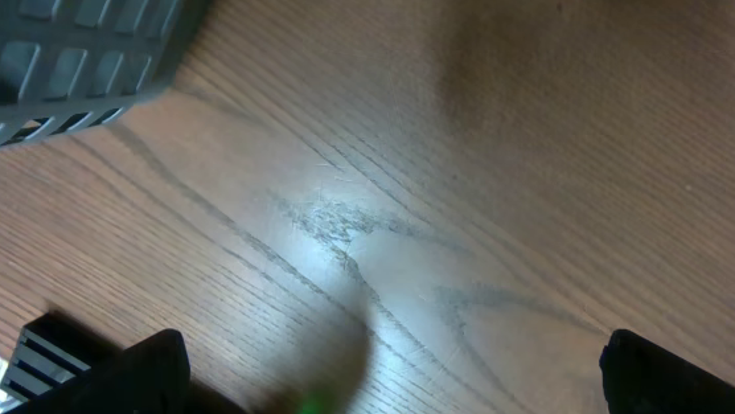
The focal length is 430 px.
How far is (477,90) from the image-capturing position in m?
0.237

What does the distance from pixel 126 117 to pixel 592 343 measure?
32.5cm

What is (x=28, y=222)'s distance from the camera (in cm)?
30.8

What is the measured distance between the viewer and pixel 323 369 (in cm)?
29.6

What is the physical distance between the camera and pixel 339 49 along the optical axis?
0.244 meters

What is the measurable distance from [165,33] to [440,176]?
16.2 centimetres

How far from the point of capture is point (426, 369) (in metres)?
0.283

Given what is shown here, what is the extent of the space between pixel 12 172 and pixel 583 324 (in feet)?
1.269

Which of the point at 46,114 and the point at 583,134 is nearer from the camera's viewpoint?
the point at 46,114

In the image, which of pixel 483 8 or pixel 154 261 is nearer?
pixel 483 8

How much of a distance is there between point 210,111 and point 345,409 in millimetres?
218

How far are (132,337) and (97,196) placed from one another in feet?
0.342

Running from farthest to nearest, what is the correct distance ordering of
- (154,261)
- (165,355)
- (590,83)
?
1. (154,261)
2. (590,83)
3. (165,355)

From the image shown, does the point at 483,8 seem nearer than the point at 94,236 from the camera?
Yes

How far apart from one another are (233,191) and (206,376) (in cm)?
14.0

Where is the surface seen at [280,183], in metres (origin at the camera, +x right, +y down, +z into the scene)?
(-0.053, -0.015, 0.269)

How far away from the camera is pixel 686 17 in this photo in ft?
0.692

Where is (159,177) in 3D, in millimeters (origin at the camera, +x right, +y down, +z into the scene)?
(-133, -19, 282)

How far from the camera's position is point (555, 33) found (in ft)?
0.733

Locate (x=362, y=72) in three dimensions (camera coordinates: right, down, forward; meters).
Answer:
(-0.002, -0.077, 0.245)

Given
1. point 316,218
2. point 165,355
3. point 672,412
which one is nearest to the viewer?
point 672,412

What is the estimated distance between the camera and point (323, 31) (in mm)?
244

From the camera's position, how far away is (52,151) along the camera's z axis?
0.291m
